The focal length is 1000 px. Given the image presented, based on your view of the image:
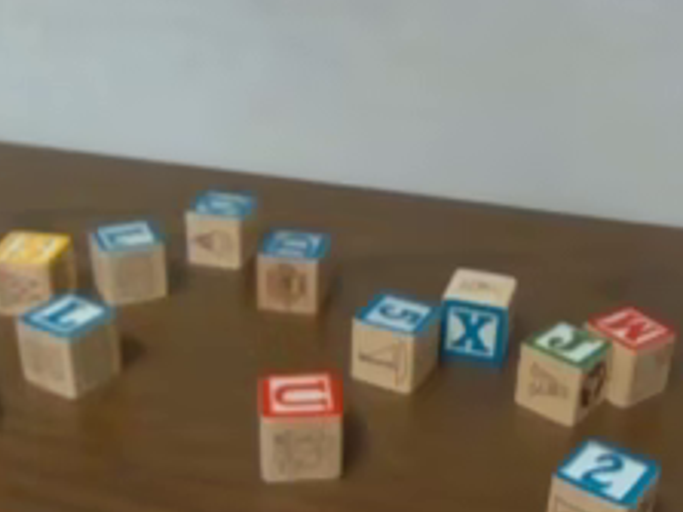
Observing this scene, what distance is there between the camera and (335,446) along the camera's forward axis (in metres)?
0.377

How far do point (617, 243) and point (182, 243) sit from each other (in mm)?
249

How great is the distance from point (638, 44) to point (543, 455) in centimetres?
27.6

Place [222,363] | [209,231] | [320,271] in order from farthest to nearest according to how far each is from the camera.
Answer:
[209,231]
[320,271]
[222,363]

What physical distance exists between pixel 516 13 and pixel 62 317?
1.012ft

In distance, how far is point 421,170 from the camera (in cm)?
62.9

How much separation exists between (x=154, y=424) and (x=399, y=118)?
28.1cm

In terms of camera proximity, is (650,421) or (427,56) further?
(427,56)

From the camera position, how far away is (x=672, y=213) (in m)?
0.597

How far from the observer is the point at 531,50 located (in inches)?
22.87

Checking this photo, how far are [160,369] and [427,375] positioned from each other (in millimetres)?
119

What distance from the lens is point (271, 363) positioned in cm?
45.4

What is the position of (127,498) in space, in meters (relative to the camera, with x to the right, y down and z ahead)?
(-0.079, 0.091, 0.372)

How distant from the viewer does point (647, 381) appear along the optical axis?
16.69 inches

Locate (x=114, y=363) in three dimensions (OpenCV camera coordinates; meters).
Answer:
(-0.098, 0.048, 0.443)

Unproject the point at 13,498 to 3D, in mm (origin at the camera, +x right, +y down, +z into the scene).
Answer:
(-120, 90, 371)

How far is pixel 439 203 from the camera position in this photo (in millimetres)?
621

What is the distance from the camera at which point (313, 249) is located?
0.489 meters

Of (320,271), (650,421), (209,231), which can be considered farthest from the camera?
(209,231)

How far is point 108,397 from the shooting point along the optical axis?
431mm

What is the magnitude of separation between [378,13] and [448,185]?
0.368 ft

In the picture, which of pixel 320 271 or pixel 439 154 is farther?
pixel 439 154

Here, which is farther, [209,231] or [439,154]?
[439,154]
